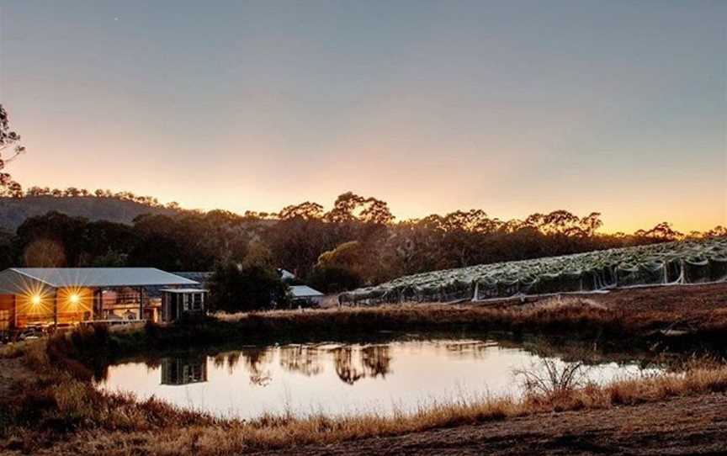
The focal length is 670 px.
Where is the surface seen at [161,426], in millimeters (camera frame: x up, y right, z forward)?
(-3357, -3429, 11312)

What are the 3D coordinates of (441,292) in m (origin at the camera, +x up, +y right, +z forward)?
(-4.23, 5.11, 43.84)

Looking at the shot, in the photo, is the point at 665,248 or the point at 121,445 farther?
the point at 665,248

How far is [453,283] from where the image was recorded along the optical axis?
43469mm

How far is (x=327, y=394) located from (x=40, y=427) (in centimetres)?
770

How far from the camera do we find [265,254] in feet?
170

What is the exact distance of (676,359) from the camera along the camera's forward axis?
18.3 metres

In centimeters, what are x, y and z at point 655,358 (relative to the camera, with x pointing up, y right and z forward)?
(-370, 826, 1891)

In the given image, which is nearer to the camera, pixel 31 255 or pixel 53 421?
pixel 53 421

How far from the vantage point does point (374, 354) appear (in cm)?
2492

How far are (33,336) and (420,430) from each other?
23941mm

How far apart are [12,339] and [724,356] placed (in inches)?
1039

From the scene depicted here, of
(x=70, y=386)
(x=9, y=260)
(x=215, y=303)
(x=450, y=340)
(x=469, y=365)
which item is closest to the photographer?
(x=70, y=386)

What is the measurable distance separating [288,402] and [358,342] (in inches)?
598

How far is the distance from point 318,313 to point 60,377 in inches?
753

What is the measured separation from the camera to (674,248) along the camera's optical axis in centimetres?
4122

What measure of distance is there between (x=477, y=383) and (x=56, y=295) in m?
24.5

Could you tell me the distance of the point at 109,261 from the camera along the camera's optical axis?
56.7 metres

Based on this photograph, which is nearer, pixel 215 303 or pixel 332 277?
pixel 215 303

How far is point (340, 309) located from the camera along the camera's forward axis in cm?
3619

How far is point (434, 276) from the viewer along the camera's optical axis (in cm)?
5266

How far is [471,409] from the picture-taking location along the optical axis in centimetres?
940

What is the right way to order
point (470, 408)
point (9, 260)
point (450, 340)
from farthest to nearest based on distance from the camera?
point (9, 260)
point (450, 340)
point (470, 408)
